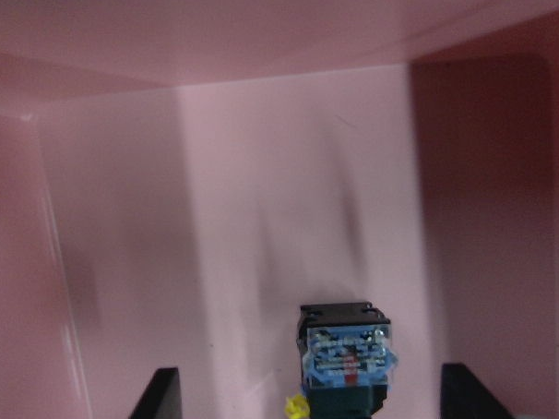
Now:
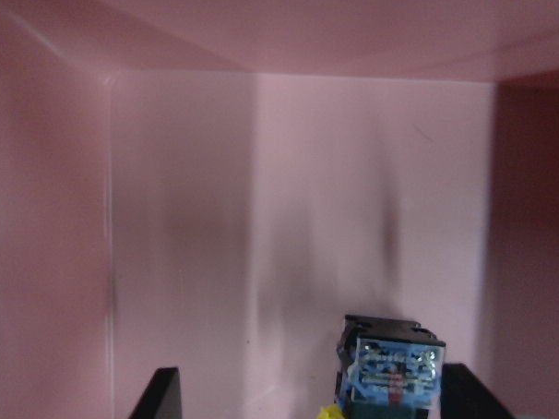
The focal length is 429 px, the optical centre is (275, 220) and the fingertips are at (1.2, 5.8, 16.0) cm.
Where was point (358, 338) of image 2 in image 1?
[308, 328]
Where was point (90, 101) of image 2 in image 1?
[16, 138]
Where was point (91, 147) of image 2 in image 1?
[25, 181]
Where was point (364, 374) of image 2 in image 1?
[318, 361]
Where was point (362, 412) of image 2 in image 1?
[322, 396]
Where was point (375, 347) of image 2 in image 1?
[325, 334]
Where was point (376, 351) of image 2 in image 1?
[327, 337]
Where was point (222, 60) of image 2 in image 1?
[138, 81]
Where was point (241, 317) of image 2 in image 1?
[201, 323]
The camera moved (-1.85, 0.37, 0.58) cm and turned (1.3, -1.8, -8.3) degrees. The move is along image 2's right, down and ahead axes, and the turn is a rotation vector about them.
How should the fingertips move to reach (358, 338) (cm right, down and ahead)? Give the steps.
In image 1: (308, 328)
Lens distortion: small
With the camera's turn undone = (308, 328) rotated by (-1.3, 1.8, 8.3) degrees = (305, 343)
Shift in x = 305 - 358 = -53 px
Pixels from centre = 305 - 275 = 30 px
Depth = (focal length * move right - pixels from centre * move ahead) / shift = (429 * (-1.85) - 30 * 0.58) / (-53) = (-793.65 - 17.4) / (-53) = -811.05 / (-53) = 15.3 cm
Right of the camera = (x - centre x) * depth / focal length = (358 - 275) * 15.3 / 429 = 3.0 cm
Down from the camera = (y - centre y) * depth / focal length = (338 - 220) * 15.3 / 429 = 4.2 cm
Offset = (right, down, depth) - fingertips = (3.0, 4.2, 15.3) - (1.2, 5.8, 16.0) = (1.8, -1.6, -0.7) cm
Between the fingers? maybe
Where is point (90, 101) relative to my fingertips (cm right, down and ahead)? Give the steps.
In image 1: (16, 138)
Lens distortion: small
With the camera's turn undone = (16, 138) rotated by (-1.3, 1.8, 8.3) degrees = (49, 115)
Shift in x = 49 - 90 = -41 px
Pixels from centre = 49 - 275 = -226 px
Depth = (focal length * move right - pixels from centre * move ahead) / shift = (429 * (-1.85) - (-226) * 0.58) / (-41) = (-793.65 - (-131.08)) / (-41) = -662.57 / (-41) = 16.2 cm
Right of the camera = (x - centre x) * depth / focal length = (90 - 275) * 16.2 / 429 = -7.0 cm
Down from the camera = (y - centre y) * depth / focal length = (101 - 220) * 16.2 / 429 = -4.5 cm
Offset = (right, down, depth) - fingertips = (-7.0, -4.5, 16.2) - (1.2, 5.8, 16.0) = (-8.2, -10.3, 0.2) cm
Between the fingers? no
